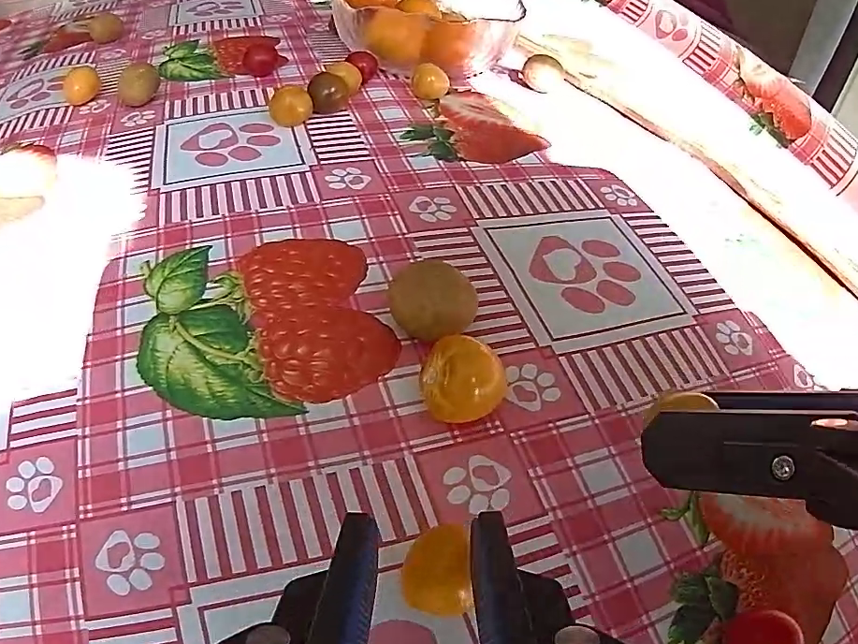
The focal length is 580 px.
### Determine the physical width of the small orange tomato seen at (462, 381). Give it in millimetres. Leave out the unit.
23

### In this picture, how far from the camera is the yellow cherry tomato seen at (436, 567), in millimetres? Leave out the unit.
129

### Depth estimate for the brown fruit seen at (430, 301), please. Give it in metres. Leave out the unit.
0.170

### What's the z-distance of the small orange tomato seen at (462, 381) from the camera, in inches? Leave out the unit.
6.2

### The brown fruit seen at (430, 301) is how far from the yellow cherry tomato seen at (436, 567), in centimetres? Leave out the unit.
7.8

